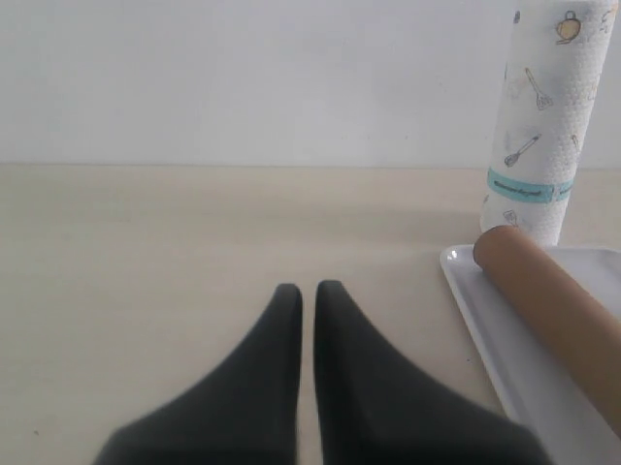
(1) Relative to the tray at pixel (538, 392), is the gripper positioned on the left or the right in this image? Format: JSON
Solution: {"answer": "left"}
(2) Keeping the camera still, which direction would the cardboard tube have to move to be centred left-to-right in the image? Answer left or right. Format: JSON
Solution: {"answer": "left"}
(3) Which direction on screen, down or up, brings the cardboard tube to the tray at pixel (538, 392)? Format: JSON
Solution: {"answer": "down"}
